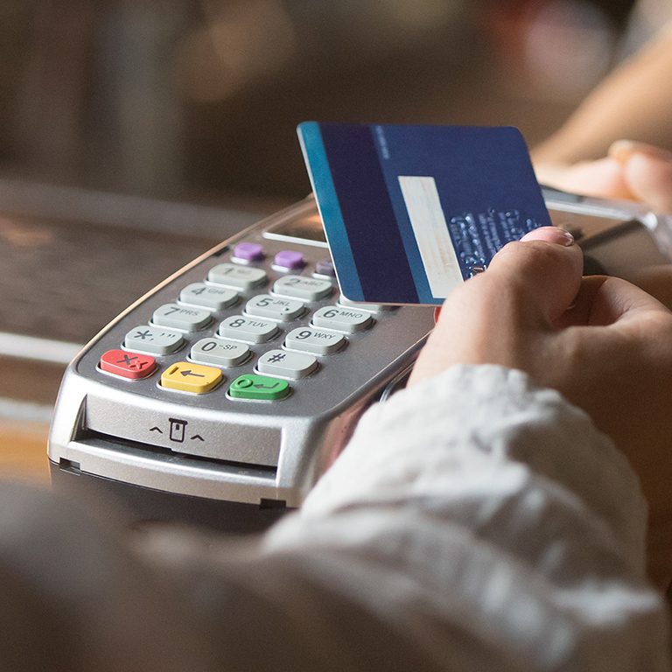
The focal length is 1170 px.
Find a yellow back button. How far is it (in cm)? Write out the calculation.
Location: (191, 377)
Edge pixels: (161, 376), (221, 378)
Span in pixels = √((221 − 161)² + (378 − 376)²) = 60 px
True span ≈ 1.4 cm
Depth = focal length × true span / span in pixels = 1170 × 1.4 / 60 = 27.3 cm
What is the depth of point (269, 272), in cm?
31.4
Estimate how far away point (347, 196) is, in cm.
29.7
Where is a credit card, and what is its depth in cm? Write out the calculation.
Location: (418, 204)
Edge pixels: (318, 207), (542, 200)
Span in pixels = √((542 − 318)² + (207 − 200)²) = 224 px
True span ≈ 5.8 cm
Depth = focal length × true span / span in pixels = 1170 × 5.8 / 224 = 30.3 cm
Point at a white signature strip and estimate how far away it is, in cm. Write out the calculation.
Location: (431, 234)
Edge pixels: (414, 176), (449, 293)
Span in pixels = √((449 − 414)² + (293 − 176)²) = 122 px
True span ≈ 3.1 cm
Depth = focal length × true span / span in pixels = 1170 × 3.1 / 122 = 29.7 cm
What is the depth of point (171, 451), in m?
0.26
